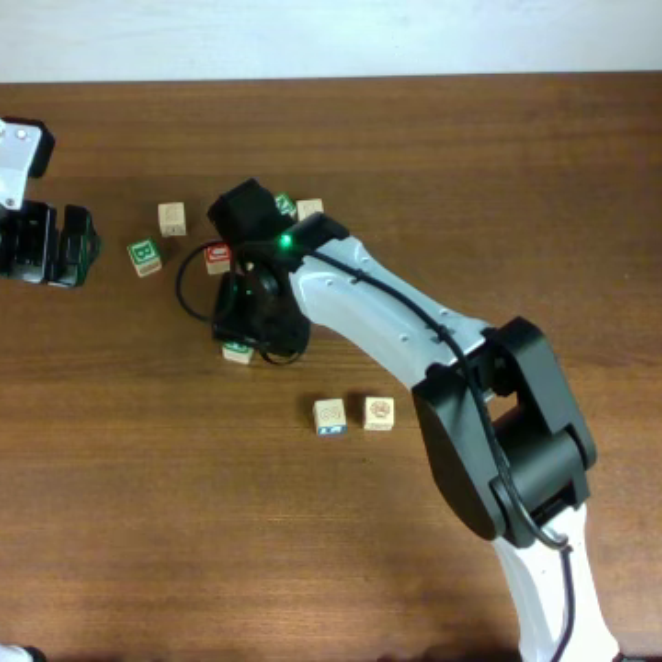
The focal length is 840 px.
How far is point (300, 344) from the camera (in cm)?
86.5
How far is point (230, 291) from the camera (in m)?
0.861
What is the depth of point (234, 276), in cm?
86.8
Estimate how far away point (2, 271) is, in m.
0.682
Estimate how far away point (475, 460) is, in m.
0.528
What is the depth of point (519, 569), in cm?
60.0
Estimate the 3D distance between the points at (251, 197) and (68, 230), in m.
0.168
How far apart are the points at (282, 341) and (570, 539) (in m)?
0.361
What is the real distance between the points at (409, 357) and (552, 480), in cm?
12.2
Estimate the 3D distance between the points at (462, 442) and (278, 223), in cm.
30.7
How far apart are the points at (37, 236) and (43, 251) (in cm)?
1.3
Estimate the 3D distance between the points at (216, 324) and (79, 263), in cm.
19.5
